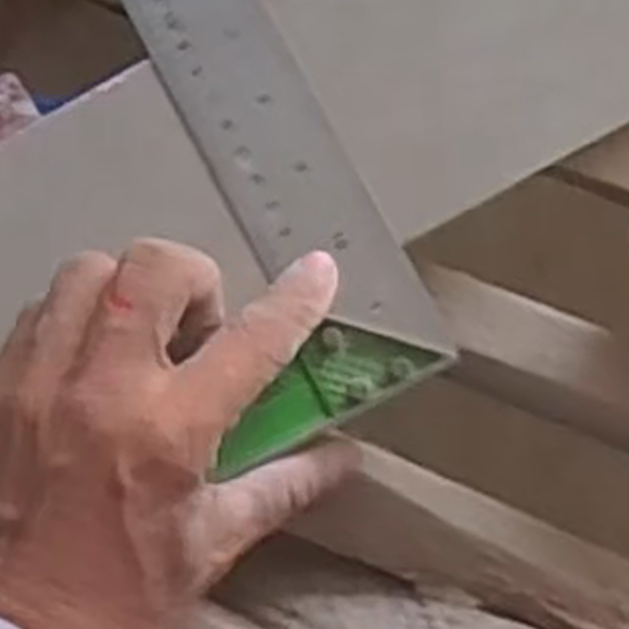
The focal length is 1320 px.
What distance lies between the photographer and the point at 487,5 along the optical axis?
0.42 metres

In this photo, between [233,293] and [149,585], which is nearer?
[149,585]

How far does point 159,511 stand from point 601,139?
0.591ft

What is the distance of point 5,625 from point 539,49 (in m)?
0.24

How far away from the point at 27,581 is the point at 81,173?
0.14 m

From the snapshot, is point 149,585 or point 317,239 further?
point 317,239

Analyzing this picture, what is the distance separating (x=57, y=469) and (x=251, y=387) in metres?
0.06

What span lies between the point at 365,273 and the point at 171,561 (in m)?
0.11

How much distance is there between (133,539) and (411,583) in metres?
0.14

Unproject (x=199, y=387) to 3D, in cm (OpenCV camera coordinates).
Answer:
(-3.2, 2.0, 36.4)

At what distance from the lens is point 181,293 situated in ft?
1.24

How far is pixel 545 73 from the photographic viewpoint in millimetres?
419

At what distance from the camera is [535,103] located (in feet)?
1.37

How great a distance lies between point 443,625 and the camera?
43.6 cm

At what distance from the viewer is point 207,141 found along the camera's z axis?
1.392 ft

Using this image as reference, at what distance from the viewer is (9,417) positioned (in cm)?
37.1

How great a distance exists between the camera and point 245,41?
0.43 m

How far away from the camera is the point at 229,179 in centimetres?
42.3

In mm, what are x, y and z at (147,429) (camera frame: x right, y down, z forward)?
(-45, 31, 356)

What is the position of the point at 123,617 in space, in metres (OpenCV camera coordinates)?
(-0.053, 0.084, 0.367)
